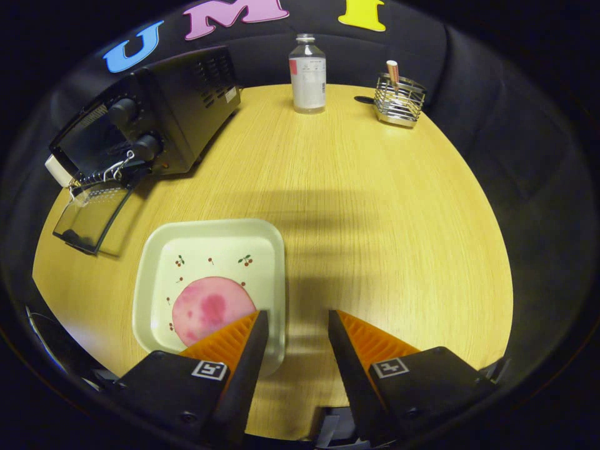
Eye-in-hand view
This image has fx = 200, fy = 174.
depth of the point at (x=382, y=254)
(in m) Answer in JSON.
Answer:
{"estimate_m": 0.187}
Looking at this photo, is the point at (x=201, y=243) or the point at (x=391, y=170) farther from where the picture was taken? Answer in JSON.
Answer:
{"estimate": "point at (x=391, y=170)"}
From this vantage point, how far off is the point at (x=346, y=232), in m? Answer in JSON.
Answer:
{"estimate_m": 0.202}
